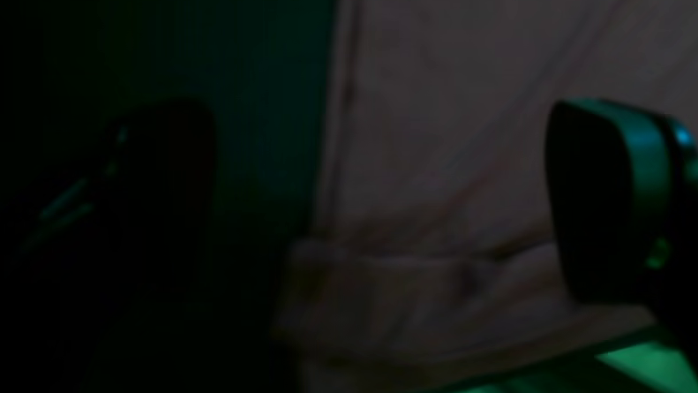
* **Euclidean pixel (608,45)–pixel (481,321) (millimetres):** 164
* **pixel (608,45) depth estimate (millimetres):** 248
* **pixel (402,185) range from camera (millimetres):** 211
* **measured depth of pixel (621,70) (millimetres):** 252
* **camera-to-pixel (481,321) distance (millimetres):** 225
